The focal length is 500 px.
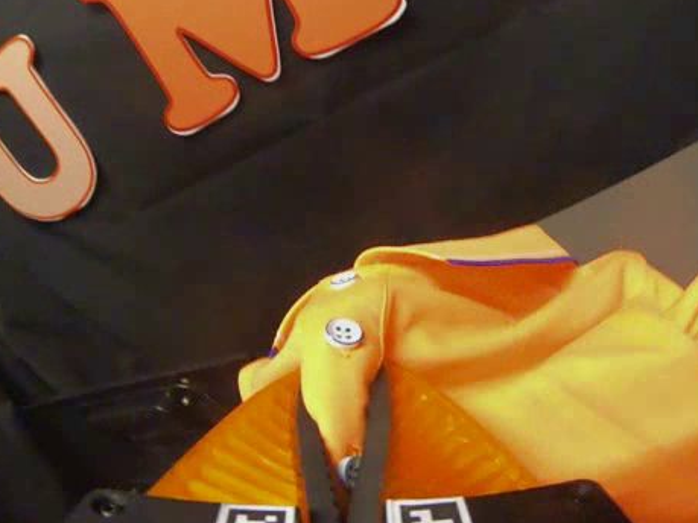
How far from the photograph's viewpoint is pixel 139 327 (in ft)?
3.048

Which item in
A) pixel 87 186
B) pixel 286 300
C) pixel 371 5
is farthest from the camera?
pixel 286 300

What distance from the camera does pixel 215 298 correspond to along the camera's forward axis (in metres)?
0.851

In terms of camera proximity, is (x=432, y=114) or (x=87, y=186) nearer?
(x=432, y=114)

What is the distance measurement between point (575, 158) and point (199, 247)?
60.3 centimetres

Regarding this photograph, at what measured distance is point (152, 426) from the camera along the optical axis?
48.0cm

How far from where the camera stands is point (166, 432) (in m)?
0.479

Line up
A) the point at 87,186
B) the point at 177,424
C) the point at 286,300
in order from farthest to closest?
the point at 286,300 > the point at 87,186 > the point at 177,424

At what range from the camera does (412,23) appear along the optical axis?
562 mm

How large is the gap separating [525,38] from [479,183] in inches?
9.61

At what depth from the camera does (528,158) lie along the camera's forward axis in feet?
2.198

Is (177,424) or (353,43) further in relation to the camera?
(353,43)

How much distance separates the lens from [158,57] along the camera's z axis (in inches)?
23.18

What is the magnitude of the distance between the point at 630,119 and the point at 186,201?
68.9 centimetres

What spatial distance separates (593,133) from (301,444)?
697 mm

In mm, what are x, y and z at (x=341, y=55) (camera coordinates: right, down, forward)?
(-9, -302, 590)

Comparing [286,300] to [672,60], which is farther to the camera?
[286,300]

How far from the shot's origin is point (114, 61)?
59.3 cm

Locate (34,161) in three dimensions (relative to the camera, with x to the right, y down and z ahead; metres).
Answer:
(-0.530, -0.167, 0.703)

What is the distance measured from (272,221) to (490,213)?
327 mm

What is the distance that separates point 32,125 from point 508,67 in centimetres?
73.7

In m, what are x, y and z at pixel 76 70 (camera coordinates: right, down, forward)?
(-0.404, -0.303, 0.602)

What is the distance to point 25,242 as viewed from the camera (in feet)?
2.698
